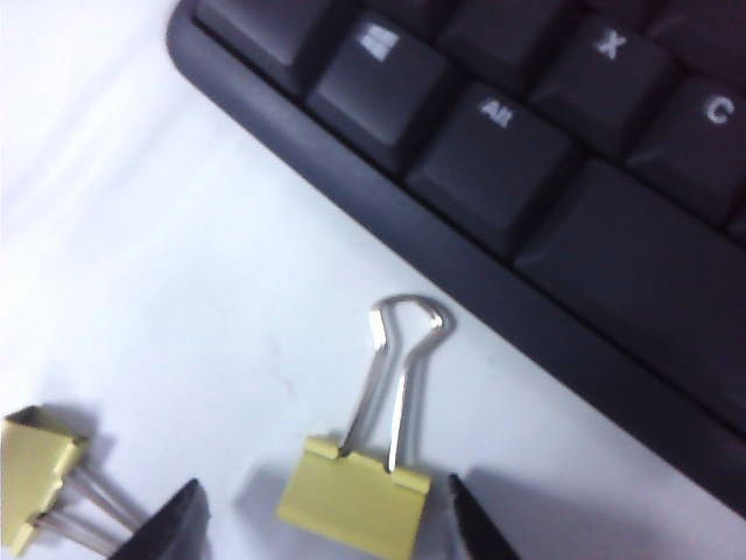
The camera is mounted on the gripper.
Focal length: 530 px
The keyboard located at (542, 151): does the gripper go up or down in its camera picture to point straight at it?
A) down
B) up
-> B)
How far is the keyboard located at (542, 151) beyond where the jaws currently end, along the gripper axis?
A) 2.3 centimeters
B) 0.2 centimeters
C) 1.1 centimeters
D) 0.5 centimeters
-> A)
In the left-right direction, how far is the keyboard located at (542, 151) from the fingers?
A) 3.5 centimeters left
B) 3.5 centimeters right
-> B)
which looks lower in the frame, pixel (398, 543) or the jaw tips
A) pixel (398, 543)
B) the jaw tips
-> A)
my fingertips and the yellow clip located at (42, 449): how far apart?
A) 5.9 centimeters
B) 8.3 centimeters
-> A)
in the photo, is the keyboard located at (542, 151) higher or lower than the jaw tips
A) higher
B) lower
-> A)
